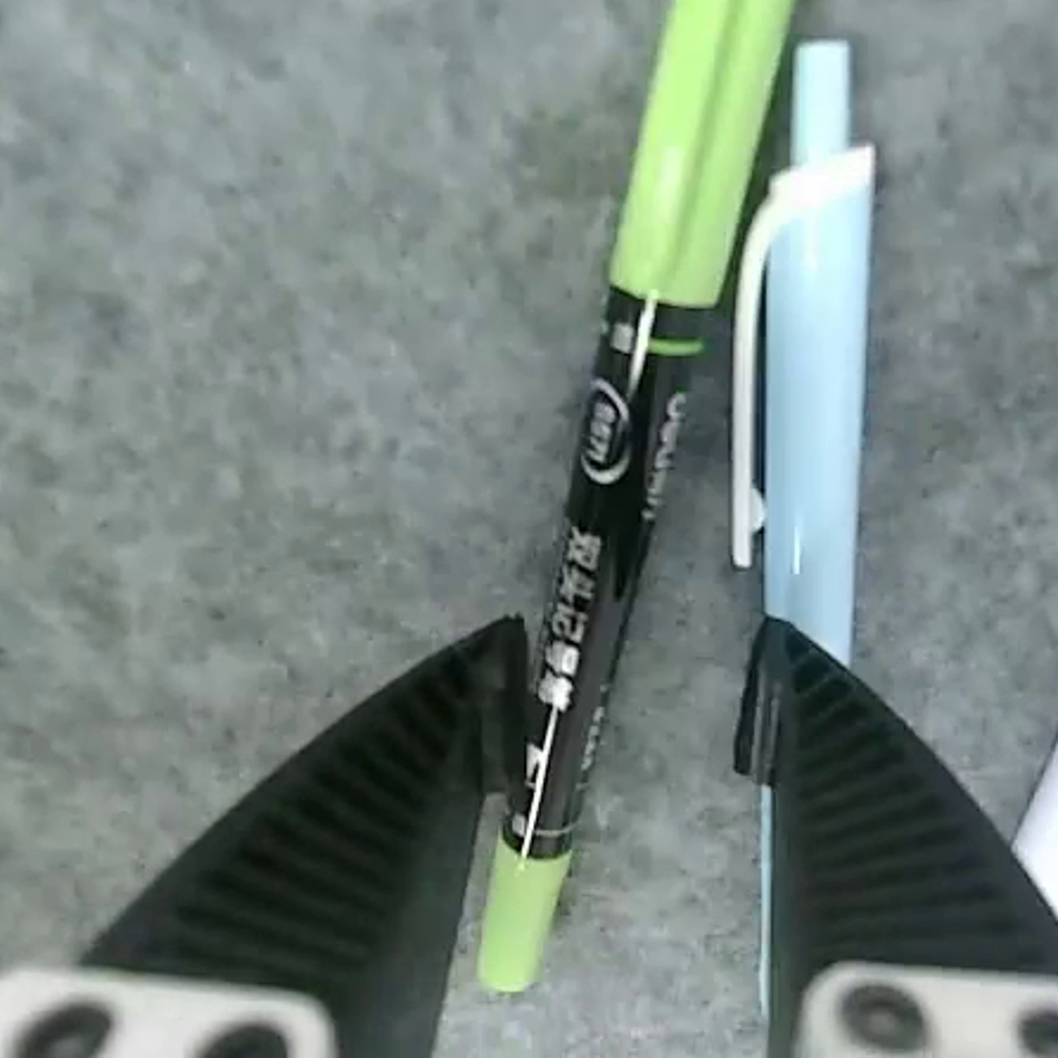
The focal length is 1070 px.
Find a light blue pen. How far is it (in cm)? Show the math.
Location: (814, 221)
Opposite edges: (789, 620), (813, 44)
Apparent size = sqrt((813 - 789)**2 + (620 - 44)**2) = 576 px
Real size ~ 6.8 cm
Depth = focal length * real size / apparent size = 1070 * 6.8 / 576 = 12.6 cm
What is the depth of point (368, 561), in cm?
13.4
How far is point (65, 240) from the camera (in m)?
0.117
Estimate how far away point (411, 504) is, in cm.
13.2
